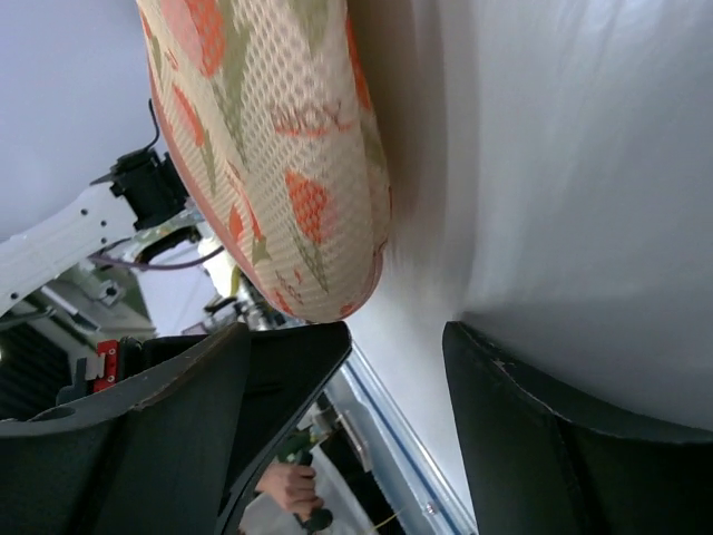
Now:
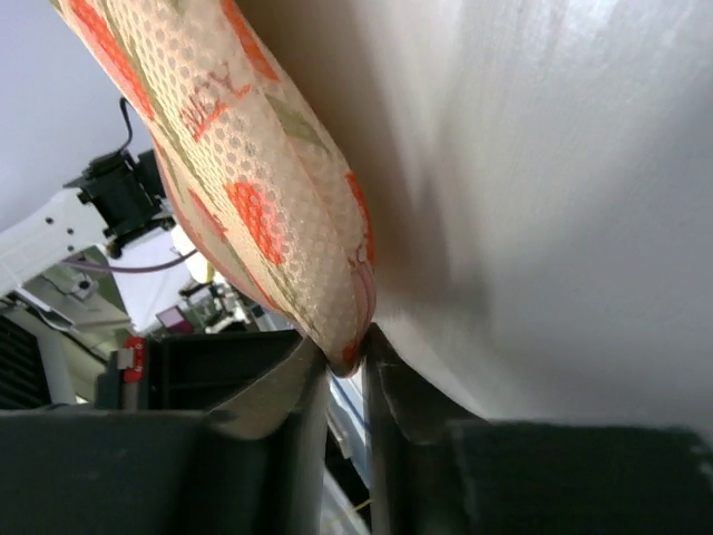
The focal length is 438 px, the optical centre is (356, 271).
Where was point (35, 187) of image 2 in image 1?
[68, 193]
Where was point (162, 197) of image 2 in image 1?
[185, 196]
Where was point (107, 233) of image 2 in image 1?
[137, 226]
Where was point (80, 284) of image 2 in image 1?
[107, 291]
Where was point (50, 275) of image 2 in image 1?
[79, 282]
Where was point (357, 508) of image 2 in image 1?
[376, 527]
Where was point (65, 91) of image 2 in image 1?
[99, 100]
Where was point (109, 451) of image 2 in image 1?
on the gripper
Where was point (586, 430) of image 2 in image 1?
on the gripper
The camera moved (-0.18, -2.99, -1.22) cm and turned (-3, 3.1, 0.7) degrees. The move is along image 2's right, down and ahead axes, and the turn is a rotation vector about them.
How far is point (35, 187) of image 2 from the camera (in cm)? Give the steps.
In image 1: (68, 193)
Lens distortion: small
With the camera's turn undone = (68, 193) rotated by (3, -3.1, -0.7) degrees = (28, 169)
Shift in y = 169 - 187 = -18 px
Pixels from centre = 169 - 271 = -102 px
Depth = (focal length · move down - pixels from centre · move ahead) / shift = (438 · (-2.99) - (-102) · (-1.22)) / (-18) = (-1309.62 - 124.44) / (-18) = -1434.06 / (-18) = 79.7 cm
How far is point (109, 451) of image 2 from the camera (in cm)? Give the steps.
In image 1: it moves with the camera, so can't triangulate
Depth by eye ≈ 3.2 cm
